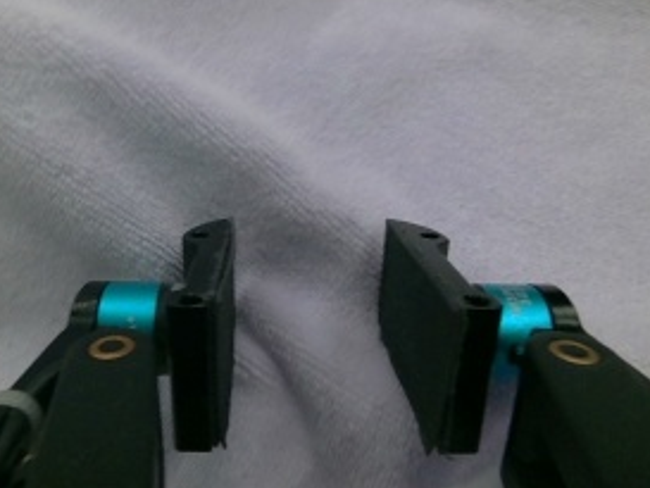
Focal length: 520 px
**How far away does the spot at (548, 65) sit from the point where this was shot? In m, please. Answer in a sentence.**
The spot at (548, 65) sits about 0.16 m away.

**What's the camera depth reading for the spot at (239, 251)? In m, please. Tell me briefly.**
0.12 m from the camera.

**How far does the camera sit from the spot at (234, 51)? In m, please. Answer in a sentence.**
I'd say 0.14 m.

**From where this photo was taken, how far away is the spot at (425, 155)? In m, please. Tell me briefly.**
Somewhere near 0.14 m.

